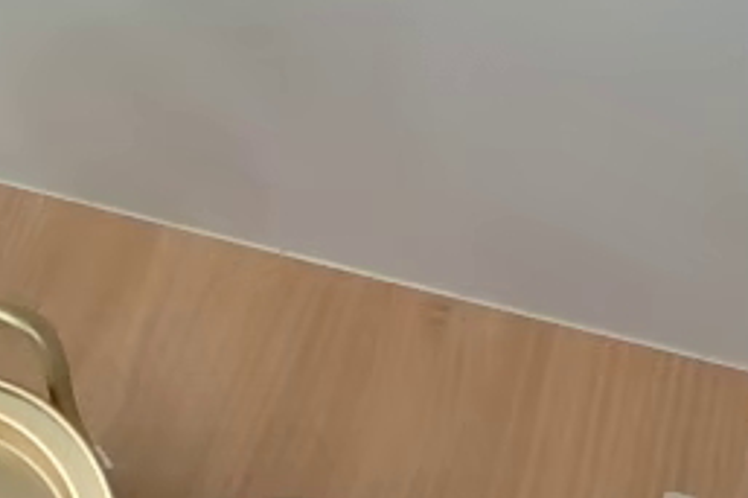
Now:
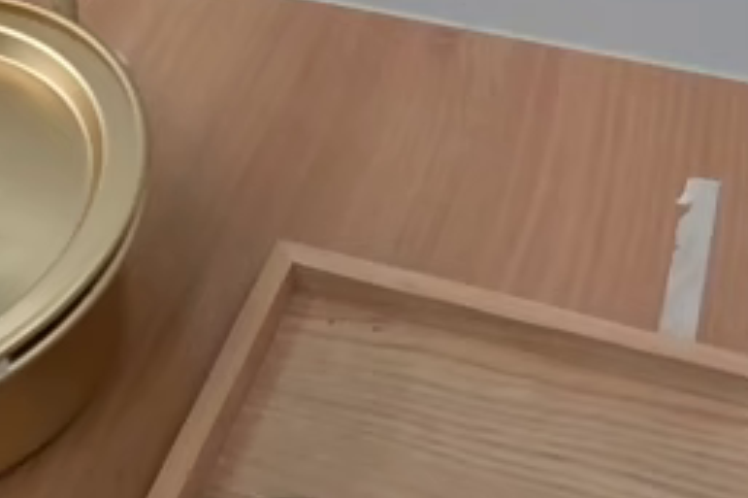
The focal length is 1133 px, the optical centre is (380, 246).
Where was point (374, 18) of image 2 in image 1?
[372, 285]
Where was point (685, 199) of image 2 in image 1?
out of view
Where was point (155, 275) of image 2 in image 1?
out of view
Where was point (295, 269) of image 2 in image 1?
out of view
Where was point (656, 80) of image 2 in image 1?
[644, 365]
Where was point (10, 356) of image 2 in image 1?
out of view
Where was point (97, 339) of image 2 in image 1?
out of view
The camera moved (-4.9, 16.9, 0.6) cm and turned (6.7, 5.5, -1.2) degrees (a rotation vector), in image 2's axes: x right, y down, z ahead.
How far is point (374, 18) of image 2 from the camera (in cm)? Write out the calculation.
Match in image 1: (372, 285)
Lens distortion: small
Without the rotation = (372, 285) rotated by (-6.7, -5.5, 1.2) degrees = (260, 418)
Parallax in y = 418 - 18 = 400 px
Pixels from centre = 418 - 246 = 172 px
Depth = (focal length * move down - pixels from centre * move ahead) / parallax = (1133 * 16.9 - 172 * 0.6) / 400 = (19147.7 - 103.2) / 400 = 19044.5 / 400 = 47.6 cm
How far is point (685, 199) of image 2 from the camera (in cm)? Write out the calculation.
Match in image 1: out of view, so can't triangulate
Estimated depth: about 40.7 cm
